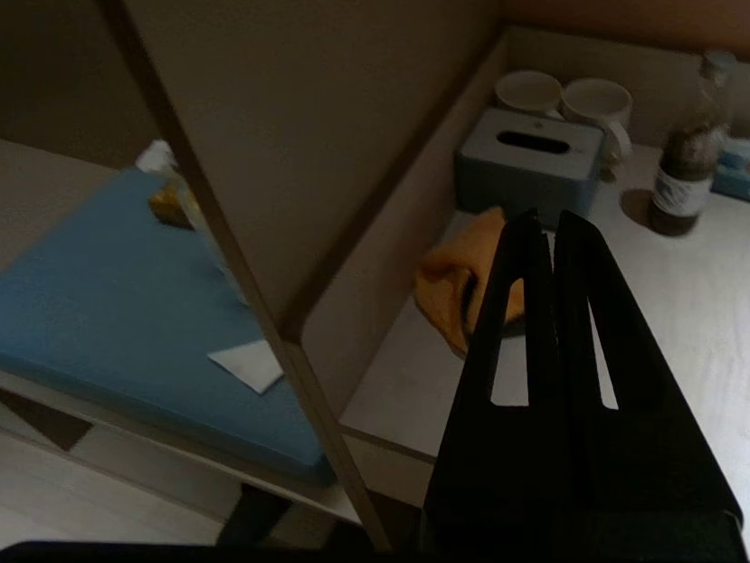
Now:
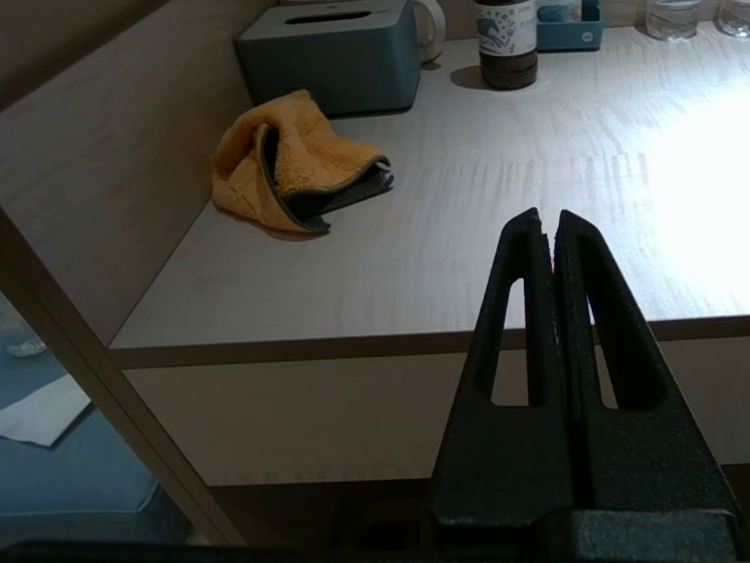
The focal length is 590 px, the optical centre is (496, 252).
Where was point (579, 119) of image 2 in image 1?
[716, 297]
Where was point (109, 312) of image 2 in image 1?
[342, 399]
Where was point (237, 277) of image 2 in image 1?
[424, 383]
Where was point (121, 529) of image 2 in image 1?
[296, 469]
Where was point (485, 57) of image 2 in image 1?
[655, 205]
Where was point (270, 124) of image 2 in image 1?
[471, 271]
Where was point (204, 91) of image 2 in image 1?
[426, 209]
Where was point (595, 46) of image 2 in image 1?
out of view
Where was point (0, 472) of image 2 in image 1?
[226, 400]
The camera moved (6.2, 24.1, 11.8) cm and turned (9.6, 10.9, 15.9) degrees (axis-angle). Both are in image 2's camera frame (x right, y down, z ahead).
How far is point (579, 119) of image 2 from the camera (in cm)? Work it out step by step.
Match in image 1: (716, 297)
Lens distortion: small
With the camera's turn undone = (716, 297) rotated by (-9.6, -10.9, -15.9) degrees = (616, 347)
Disparity in y = 347 - 119 = 228 px
Pixels from centre = 347 - 252 = 95 px
Depth = (focal length * move down - pixels from centre * move ahead) / disparity = (590 * 24.1 - 95 * 11.8) / 228 = (14219 - 1121) / 228 = 13098 / 228 = 57.4 cm
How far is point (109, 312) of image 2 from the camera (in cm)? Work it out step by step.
Match in image 1: (342, 399)
Lens distortion: small
With the camera's turn undone = (342, 399) rotated by (-9.6, -10.9, -15.9) degrees = (269, 582)
Disparity in y = 582 - 312 = 270 px
Pixels from centre = 582 - 252 = 330 px
Depth = (focal length * move down - pixels from centre * move ahead) / disparity = (590 * 24.1 - 330 * 11.8) / 270 = (14219 - 3894) / 270 = 10325 / 270 = 38.2 cm
